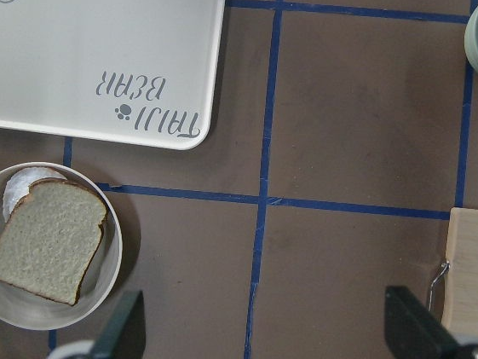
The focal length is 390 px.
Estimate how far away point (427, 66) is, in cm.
47.6
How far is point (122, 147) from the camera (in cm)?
48.5
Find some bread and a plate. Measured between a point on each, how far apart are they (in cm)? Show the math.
Bread: pixel (48, 243), depth ≈ 46.4 cm
Plate: pixel (23, 309), depth ≈ 47.8 cm
Offset in the image plane ≈ 9.2 cm
Depth offset = 47.8 − 46.4 = 1.4 cm
Distance = √(offset in the image plane² + depth offset²) = √(9.2² + 1.4²) = 9.3 cm
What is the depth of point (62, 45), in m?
0.486
